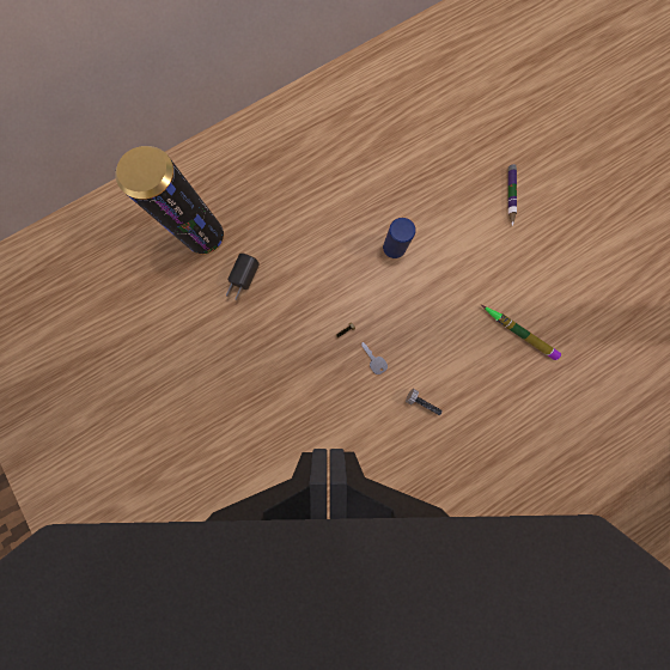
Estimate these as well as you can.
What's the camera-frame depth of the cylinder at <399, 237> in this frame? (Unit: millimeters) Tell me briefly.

Estimated at 349 millimetres.

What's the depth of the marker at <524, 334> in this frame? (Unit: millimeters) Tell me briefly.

Estimated at 374 millimetres.

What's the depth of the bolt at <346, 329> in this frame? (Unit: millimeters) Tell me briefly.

Estimated at 380 millimetres.

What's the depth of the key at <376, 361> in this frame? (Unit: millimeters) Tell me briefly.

Estimated at 378 millimetres.

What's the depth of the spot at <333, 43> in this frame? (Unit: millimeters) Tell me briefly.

Estimated at 589 millimetres.

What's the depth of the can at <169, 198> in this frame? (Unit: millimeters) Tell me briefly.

Estimated at 284 millimetres.

